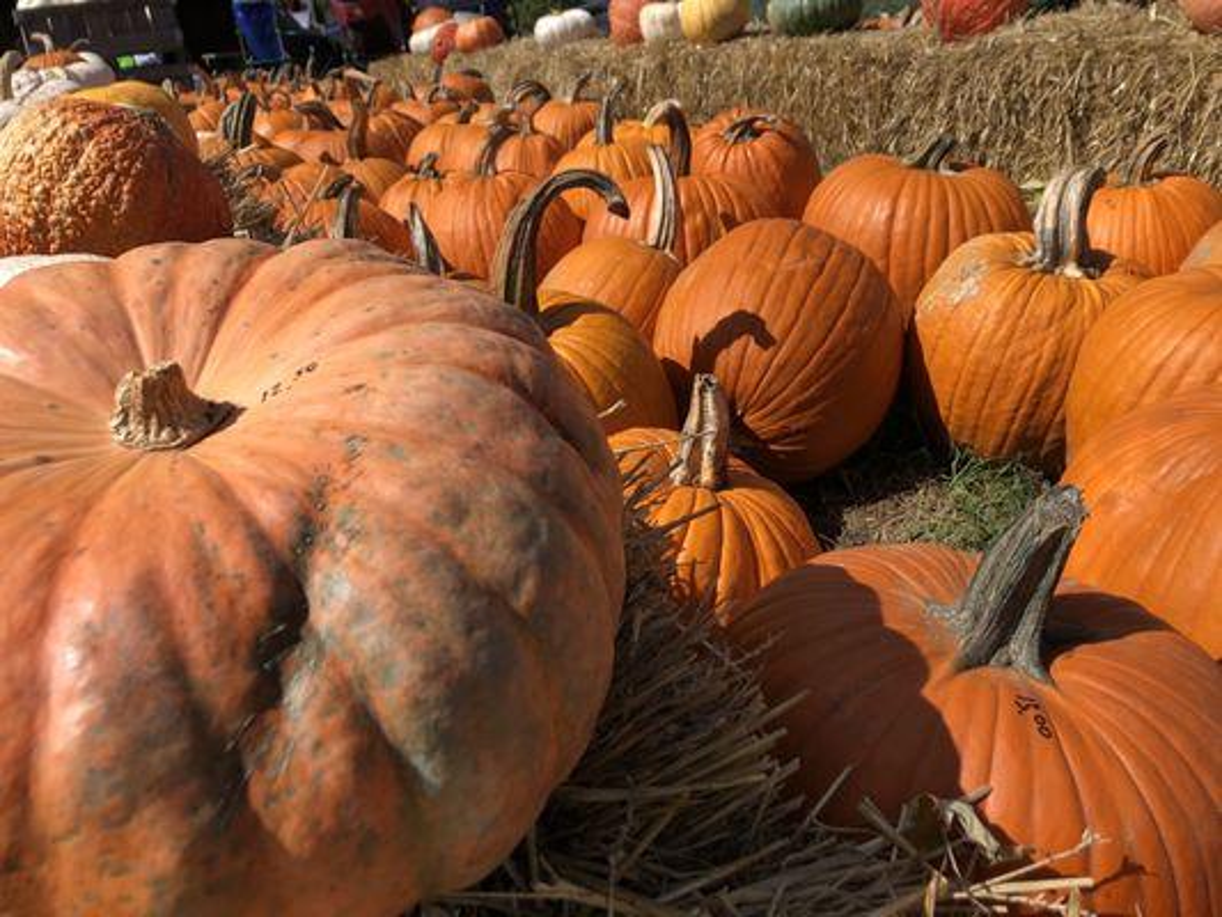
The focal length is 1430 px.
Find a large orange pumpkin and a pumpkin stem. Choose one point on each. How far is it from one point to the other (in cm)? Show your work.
Large orange pumpkin: at (1014, 328), depth ≈ 146.7 cm
Pumpkin stem: at (1019, 585), depth ≈ 94.8 cm
Offset in the image plane ≈ 25.9 cm
Depth offset = 146.7 − 94.8 = 51.9 cm
Distance = √(offset in the image plane² + depth offset²) = √(25.9² + 51.9²) = 58.0 cm
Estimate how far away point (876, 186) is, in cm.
174.2
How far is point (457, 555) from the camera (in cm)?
78.3
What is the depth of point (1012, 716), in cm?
94.0
